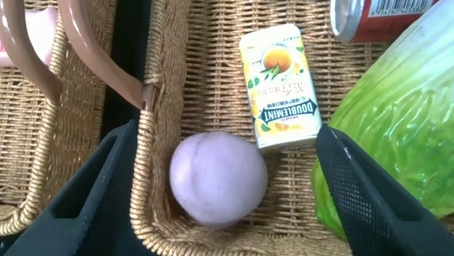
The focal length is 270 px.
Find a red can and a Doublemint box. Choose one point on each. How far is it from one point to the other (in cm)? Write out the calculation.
Red can: pixel (375, 10), depth ≈ 16.7 cm
Doublemint box: pixel (280, 86), depth ≈ 17.6 cm
Gap across the image ≈ 7.3 cm
Depth gap = 17.6 − 16.7 = 0.9 cm
Total distance = √(gap across the image² + depth gap²) = √(7.3² + 0.9²) = 7.4 cm
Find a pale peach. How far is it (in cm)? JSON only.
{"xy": [218, 178], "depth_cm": 17.0}
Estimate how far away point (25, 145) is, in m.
0.249
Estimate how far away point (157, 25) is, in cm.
17.3
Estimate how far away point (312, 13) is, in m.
0.225
